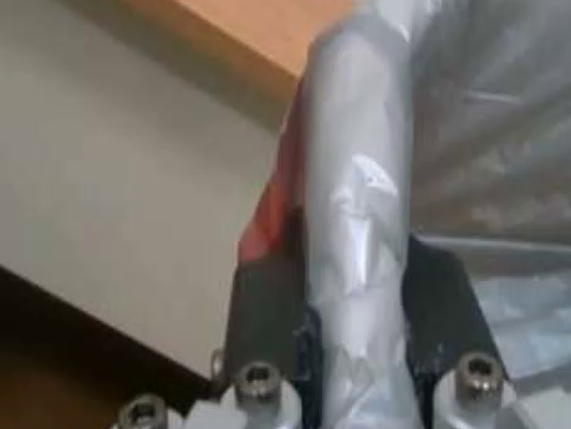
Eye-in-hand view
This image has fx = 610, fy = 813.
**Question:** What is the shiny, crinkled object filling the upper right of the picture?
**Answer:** It is a thin, translucent grey plastic bag or sheet.

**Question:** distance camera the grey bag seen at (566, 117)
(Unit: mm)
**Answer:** approximately 173 mm

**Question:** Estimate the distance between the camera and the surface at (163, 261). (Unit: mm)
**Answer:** approximately 389 mm

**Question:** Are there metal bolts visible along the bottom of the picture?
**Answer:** Yes, several metal bolts with hexagonal sockets can be seen there.

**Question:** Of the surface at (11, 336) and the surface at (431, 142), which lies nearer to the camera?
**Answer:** the surface at (431, 142)

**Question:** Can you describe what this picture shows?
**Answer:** A dark gripper with metal bolts holds a bunched-up part of a shiny grey plastic bag, with an orange-brown wooden surface and a pale, plain surface behind it.

